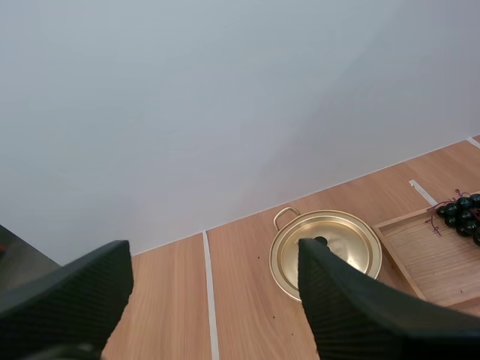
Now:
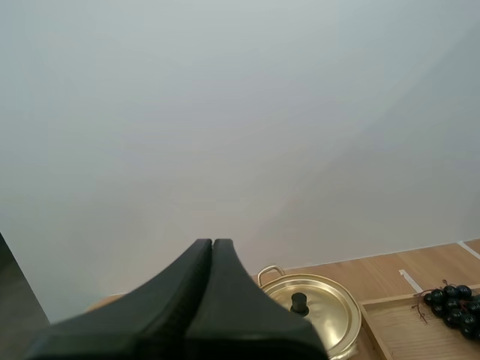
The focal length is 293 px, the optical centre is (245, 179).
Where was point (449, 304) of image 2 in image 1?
[463, 216]
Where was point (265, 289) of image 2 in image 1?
[283, 233]
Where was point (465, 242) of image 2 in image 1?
[474, 138]
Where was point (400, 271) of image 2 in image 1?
[411, 182]
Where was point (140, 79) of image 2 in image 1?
[89, 34]
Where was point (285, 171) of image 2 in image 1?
[283, 105]
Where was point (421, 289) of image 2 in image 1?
[433, 201]
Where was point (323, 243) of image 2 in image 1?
[331, 167]
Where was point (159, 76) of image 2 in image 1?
[111, 25]
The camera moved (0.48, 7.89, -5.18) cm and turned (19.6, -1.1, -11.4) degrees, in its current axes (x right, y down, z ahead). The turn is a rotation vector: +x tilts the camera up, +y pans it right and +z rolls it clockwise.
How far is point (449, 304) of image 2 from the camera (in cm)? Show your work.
Same point in image 1: (463, 216)
Lens distortion: small
Corrected for the turn = (463, 216) rotated by (-19.6, 1.1, 11.4) degrees = (480, 381)
Disparity in y = 381 - 304 = 77 px
Pixels from centre = 381 - 179 = 202 px
Depth = (focal length * move down - pixels from centre * move ahead) / disparity = (293 * 7.89 - 202 * (-5.18)) / 77 = (2311.77 - (-1046.36)) / 77 = 3358.13 / 77 = 43.6 cm
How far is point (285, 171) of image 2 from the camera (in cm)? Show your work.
Same point in image 1: (283, 105)
Lens distortion: small
Corrected for the turn = (283, 105) rotated by (-19.6, 1.1, 11.4) degrees = (292, 215)
Disparity in y = 215 - 171 = 44 px
Pixels from centre = 215 - 179 = 36 px
Depth = (focal length * move down - pixels from centre * move ahead) / disparity = (293 * 7.89 - 36 * (-5.18)) / 44 = (2311.77 - (-186.48)) / 44 = 2498.25 / 44 = 56.8 cm
